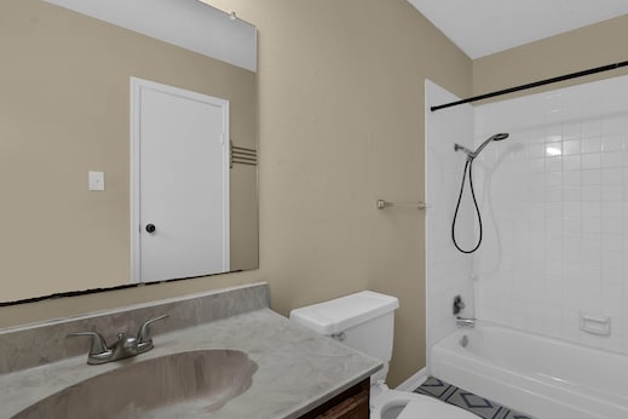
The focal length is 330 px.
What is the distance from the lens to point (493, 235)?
8.61 ft

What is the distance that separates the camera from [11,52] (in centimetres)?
83

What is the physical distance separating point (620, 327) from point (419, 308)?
1340 millimetres

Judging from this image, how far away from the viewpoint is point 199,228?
113 cm

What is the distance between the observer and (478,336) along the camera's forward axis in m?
2.45

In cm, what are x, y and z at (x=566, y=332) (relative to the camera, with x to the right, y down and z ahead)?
(182, 88, 223)

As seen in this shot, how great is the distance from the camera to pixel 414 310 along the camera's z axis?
2.05m

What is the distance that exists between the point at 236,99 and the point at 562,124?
2.35 metres

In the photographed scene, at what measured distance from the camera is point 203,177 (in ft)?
3.76

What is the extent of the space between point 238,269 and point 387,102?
4.24 feet

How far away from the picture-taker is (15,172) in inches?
32.2

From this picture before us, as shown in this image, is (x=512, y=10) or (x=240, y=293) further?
(x=512, y=10)

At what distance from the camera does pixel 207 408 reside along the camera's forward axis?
837 mm

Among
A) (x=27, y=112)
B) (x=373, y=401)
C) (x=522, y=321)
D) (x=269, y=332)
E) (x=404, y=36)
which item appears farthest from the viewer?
(x=522, y=321)

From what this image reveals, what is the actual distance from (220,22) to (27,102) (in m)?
0.66

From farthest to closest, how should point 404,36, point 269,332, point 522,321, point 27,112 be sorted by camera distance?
point 522,321
point 404,36
point 269,332
point 27,112

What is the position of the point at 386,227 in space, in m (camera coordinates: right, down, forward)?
(0.42, 0.10, 1.86)

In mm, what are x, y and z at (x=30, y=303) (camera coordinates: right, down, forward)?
(-710, 239, 851)

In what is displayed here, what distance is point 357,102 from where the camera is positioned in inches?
67.9

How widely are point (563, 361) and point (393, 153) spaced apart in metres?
1.88

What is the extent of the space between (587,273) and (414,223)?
1.32 metres
